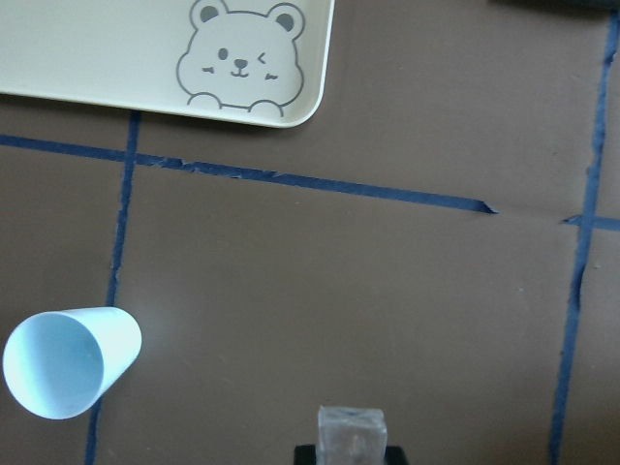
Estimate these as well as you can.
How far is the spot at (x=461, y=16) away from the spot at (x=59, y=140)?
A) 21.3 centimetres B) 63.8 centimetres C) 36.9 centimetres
C
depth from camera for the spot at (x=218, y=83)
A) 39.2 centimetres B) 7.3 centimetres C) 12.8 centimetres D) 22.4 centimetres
A
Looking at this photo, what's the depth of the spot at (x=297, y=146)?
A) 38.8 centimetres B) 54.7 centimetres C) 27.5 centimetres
A
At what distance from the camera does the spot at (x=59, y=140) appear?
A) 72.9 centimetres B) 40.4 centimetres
B
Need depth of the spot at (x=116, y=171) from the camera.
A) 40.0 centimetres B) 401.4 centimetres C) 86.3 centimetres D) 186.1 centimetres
A
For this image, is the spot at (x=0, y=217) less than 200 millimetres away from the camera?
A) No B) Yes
A
